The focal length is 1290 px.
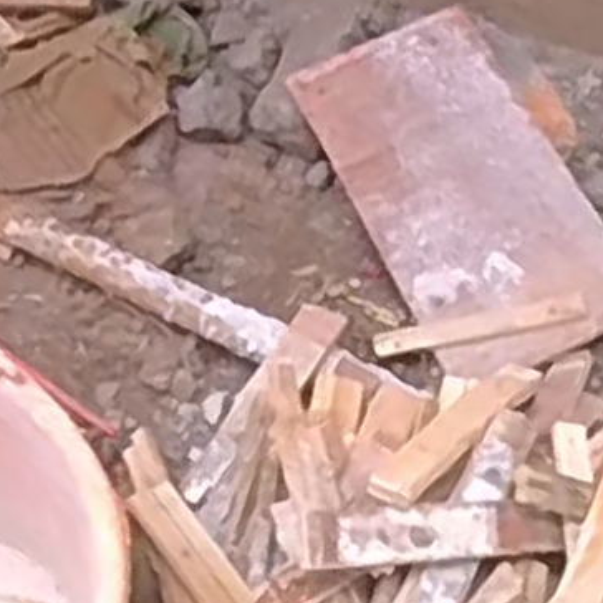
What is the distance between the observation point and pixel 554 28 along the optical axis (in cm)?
115.0

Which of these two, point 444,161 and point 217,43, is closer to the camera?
point 444,161

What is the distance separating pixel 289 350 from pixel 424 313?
12.0 cm

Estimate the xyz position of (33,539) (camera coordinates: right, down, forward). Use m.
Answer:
(-0.190, 0.170, 0.937)

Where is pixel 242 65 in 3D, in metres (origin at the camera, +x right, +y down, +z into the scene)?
(-0.051, -0.209, 1.148)

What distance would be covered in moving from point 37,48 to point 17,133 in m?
0.09

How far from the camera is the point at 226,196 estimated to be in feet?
3.65

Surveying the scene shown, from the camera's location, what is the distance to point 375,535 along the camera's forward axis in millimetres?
699

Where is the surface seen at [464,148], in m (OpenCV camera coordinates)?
(0.132, -0.124, 1.039)

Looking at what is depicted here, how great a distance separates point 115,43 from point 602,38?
1.422 feet

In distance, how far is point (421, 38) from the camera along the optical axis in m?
1.09

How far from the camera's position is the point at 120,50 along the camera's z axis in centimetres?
113.7

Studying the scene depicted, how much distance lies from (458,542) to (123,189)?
50.2 centimetres

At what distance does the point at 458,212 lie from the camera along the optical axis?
101.4 cm

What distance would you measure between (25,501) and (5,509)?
0.060 feet

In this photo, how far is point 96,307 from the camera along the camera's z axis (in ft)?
3.42

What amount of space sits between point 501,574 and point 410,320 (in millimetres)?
288

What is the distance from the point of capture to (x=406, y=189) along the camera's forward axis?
3.371ft

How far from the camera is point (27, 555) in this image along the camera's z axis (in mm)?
922
